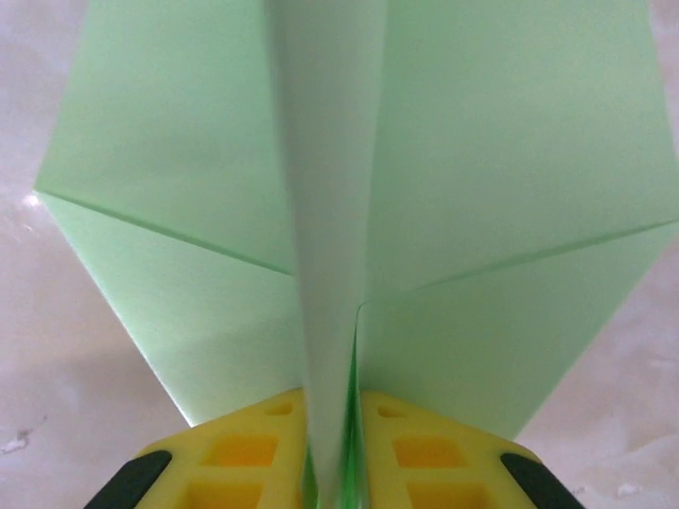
Q1. Point (238, 207) and point (82, 413): distance? Give it in cm.
A1. 5.6cm.

Q2. If I'm looking through this camera, how far away is point (238, 207)? Give it in cm.
A2. 8.3cm.

Q3. Is point (338, 65) less than 4cm from the camera?
A3. No.

Q4. distance from camera to point (538, 228)? Give it in cm.
A4. 9.1cm.

Q5. Depth of point (569, 390) from the viewer? Give it in cm.
A5. 10.4cm.

Q6. Measure how far point (630, 116) and point (338, 65) are from each other. Give it in cm.
A6. 6.3cm.

Q7. What's the distance from my viewpoint to point (630, 116)? Give it in cm.
A7. 8.8cm.

